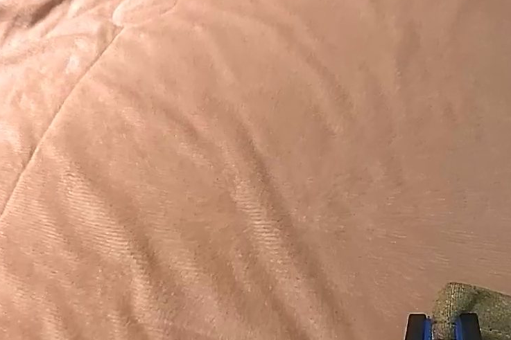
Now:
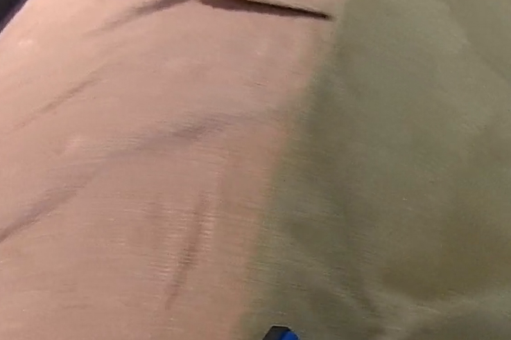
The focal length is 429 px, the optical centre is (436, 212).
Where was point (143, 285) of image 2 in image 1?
out of view
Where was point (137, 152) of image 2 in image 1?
out of view
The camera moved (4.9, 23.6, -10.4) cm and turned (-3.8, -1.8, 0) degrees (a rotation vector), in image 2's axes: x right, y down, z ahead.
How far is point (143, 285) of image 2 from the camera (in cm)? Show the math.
Match in image 1: out of view, so can't triangulate
Depth: about 13.0 cm
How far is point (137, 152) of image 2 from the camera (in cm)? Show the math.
Match in image 1: out of view, so can't triangulate
Depth: about 15.2 cm
